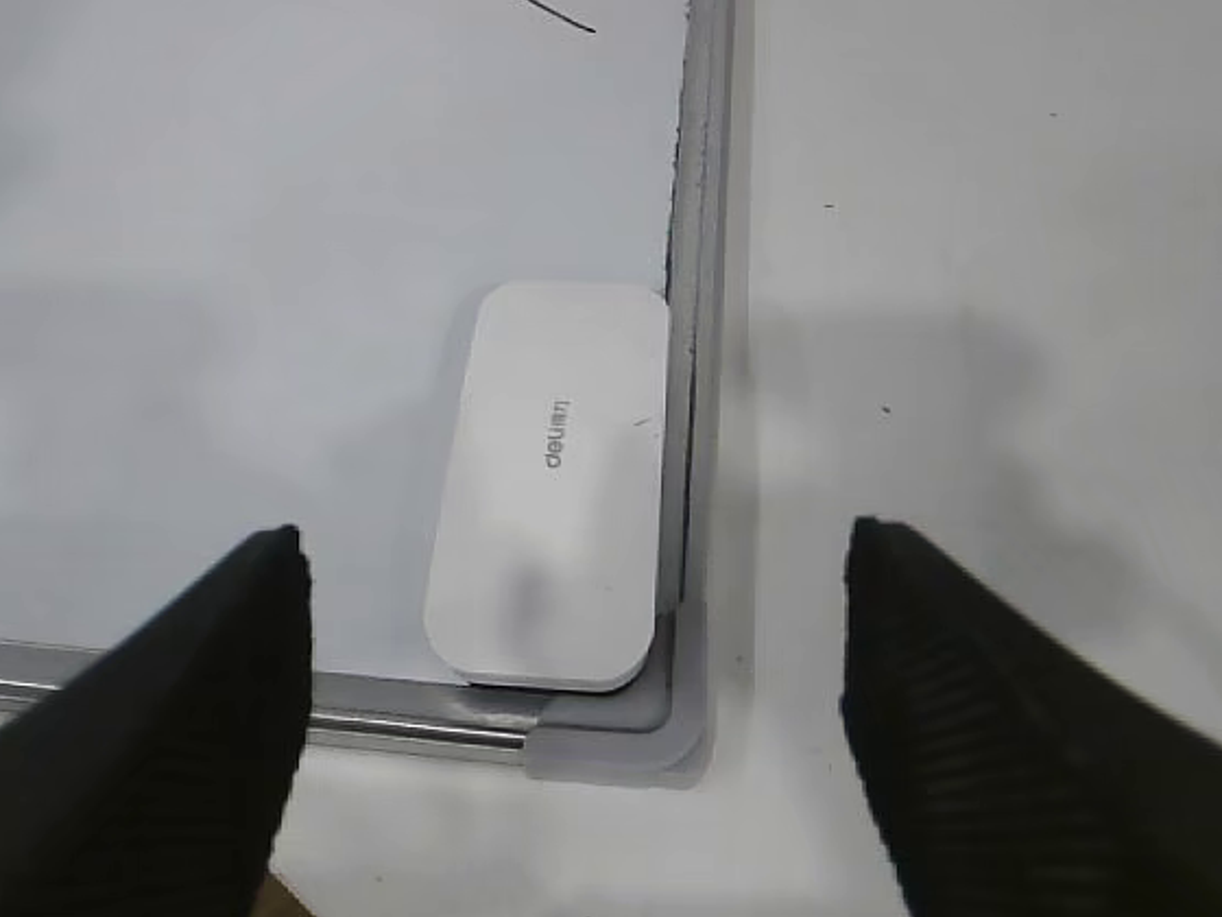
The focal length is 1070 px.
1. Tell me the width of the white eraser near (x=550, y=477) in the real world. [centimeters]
6.3cm.
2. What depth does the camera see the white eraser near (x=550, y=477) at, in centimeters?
31.0cm.
